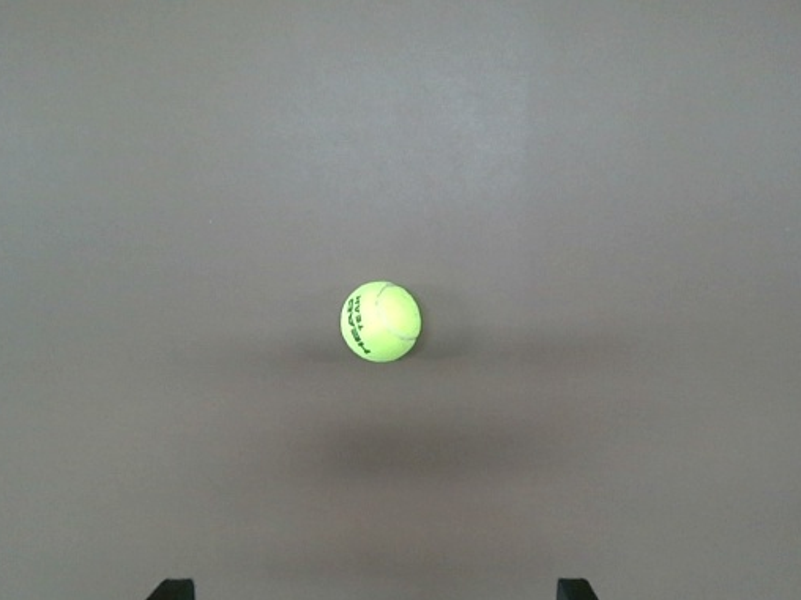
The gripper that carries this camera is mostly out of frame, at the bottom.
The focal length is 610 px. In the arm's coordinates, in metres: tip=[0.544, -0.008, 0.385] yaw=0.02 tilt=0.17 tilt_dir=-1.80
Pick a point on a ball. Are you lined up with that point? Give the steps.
Ball: at (380, 322)
Going straight down, the gripper lands at: (421, 326)
Error right in the image ≈ -0.032 m
Error up in the image ≈ 0.008 m
Image right, in the arm's axes = (cos(yaw), sin(yaw)) = (cos(0.02), sin(0.02)) = (1.000, 0.020)
Image up, in the arm's axes = (-sin(yaw), cos(yaw)) = (-0.020, 1.000)
Move = error right × image right + error up × image up = -0.032 × (1.000, 0.020) + 0.008 × (-0.020, 1.000) = (-0.032, 0.007) m
Target = tip + move = (0.544, -0.008) + (-0.032, 0.007) = (0.512, -0.001) m
Length of the move = √((-0.032)² + 0.007²) = 0.033 m
Lined up (within 0.02 m)? 0.033 ≥ 0.02, so no
